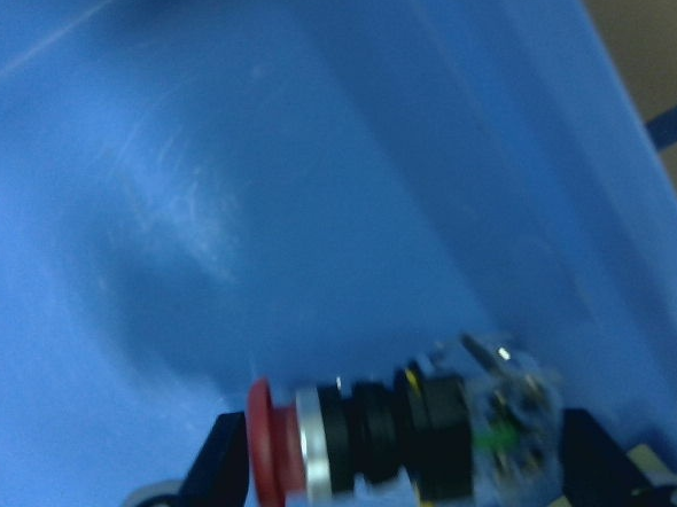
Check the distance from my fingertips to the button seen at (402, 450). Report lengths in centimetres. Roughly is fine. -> 3 cm away.
